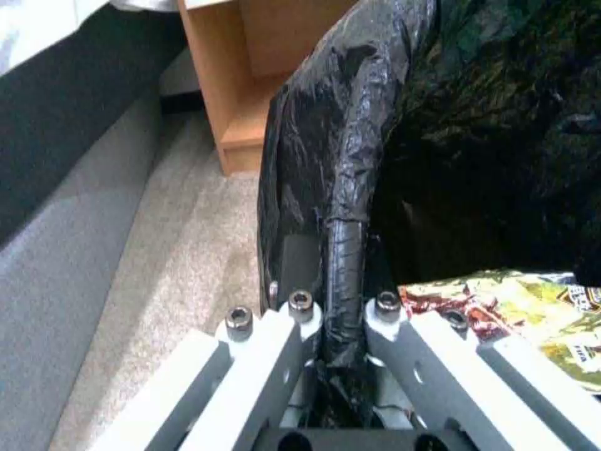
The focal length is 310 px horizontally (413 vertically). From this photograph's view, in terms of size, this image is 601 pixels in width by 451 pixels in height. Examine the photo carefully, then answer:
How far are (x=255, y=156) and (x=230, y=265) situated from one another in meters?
0.23

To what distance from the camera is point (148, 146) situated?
30.54 inches

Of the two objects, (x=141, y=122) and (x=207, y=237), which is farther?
(x=141, y=122)

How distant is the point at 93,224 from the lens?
500 mm

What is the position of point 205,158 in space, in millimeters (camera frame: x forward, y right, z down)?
(761, -244, -127)

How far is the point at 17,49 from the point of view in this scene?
0.31 m

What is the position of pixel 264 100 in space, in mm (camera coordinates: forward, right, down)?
(757, -94, -235)

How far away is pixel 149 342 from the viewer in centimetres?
45.0

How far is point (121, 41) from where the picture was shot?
505mm

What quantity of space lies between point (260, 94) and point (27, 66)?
500 mm

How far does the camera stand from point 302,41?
2.675 ft

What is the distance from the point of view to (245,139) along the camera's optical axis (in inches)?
26.02

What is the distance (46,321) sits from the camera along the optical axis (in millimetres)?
387

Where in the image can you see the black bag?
(326, 144)

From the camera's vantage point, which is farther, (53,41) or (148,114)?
(148,114)

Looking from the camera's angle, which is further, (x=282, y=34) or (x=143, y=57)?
(x=282, y=34)

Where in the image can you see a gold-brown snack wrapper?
(533,313)

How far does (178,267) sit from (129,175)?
229 millimetres

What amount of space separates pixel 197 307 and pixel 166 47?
448mm
